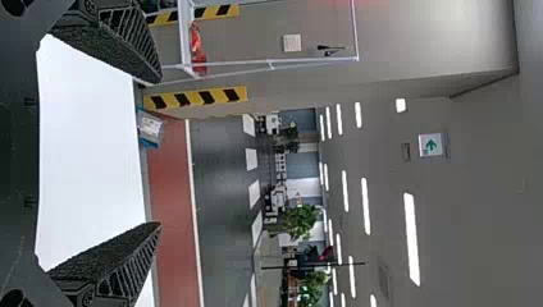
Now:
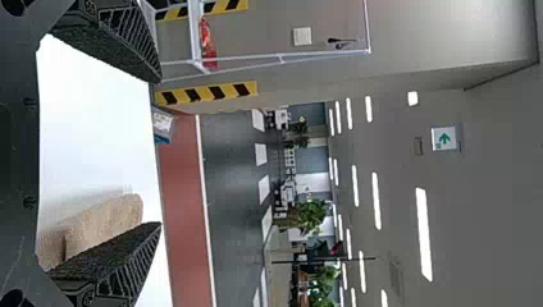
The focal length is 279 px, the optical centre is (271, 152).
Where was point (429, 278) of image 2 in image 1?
[417, 283]
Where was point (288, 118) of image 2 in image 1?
[279, 123]
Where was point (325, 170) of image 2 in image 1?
[316, 175]
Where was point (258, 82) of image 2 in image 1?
[247, 87]
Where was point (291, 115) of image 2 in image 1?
[282, 120]
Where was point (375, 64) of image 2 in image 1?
[364, 71]
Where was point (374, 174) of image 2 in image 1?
[364, 179]
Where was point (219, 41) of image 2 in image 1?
[209, 46]
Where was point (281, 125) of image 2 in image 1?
[271, 131]
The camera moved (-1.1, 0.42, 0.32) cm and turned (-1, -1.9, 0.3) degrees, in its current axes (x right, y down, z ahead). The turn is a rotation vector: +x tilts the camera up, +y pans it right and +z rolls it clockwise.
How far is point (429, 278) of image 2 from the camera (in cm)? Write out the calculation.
In image 1: (417, 283)
Lens distortion: small
Corrected for the turn = (417, 283) rotated by (1, 1.9, -0.3) degrees = (428, 279)
Parallax in x = 428 - 429 = -1 px, too small to triangulate
Estimated depth ≈ 371.9 cm
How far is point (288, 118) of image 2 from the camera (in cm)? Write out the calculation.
In image 1: (279, 123)
Lens distortion: small
Corrected for the turn = (279, 123) rotated by (1, 1.9, -0.3) degrees = (288, 118)
Parallax in x = 288 - 288 = 0 px, too small to triangulate
Estimated depth ≈ 917.8 cm
